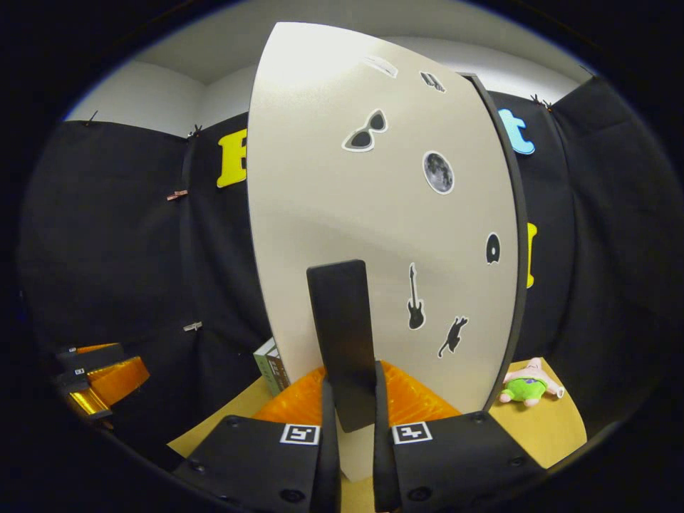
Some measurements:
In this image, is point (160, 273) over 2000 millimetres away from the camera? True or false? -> false
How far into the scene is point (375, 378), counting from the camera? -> ~120 millimetres
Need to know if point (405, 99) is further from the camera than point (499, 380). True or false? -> false
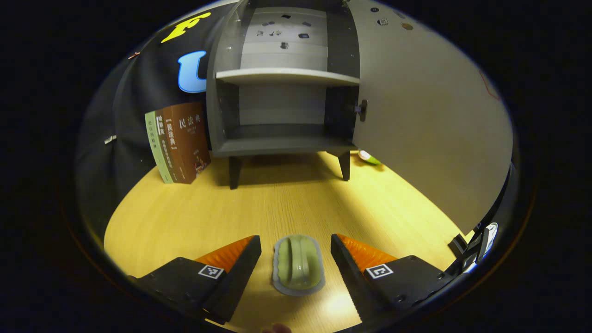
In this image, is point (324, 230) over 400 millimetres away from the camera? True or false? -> false
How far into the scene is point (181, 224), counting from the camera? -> ~251 millimetres
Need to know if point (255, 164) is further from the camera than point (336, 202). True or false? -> true
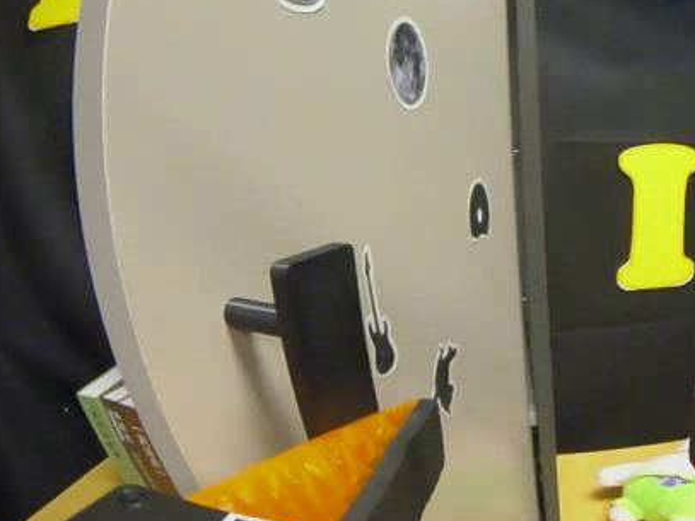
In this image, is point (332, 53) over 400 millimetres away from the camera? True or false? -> false
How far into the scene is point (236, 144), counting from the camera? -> ~159 millimetres
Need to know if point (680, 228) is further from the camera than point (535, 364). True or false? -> true
